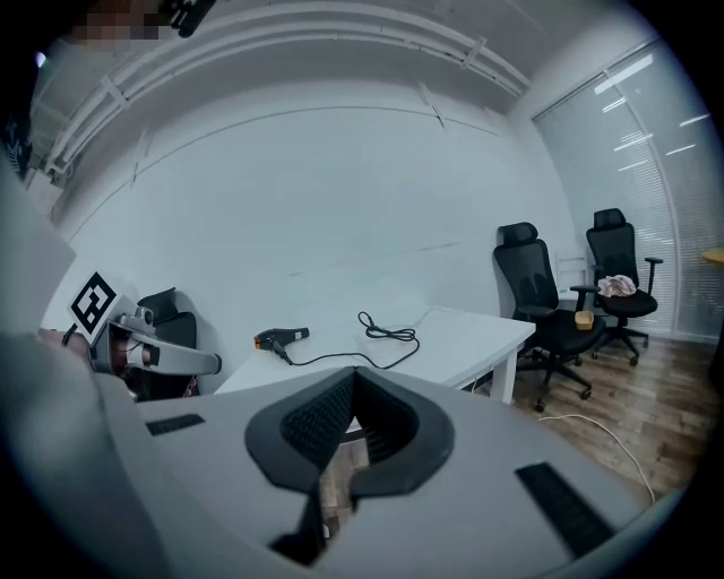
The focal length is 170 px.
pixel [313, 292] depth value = 833 millimeters.
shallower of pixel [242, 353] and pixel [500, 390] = Pixel [500, 390].
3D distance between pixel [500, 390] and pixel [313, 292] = 856 millimeters.
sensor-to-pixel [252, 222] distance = 767 millimeters.
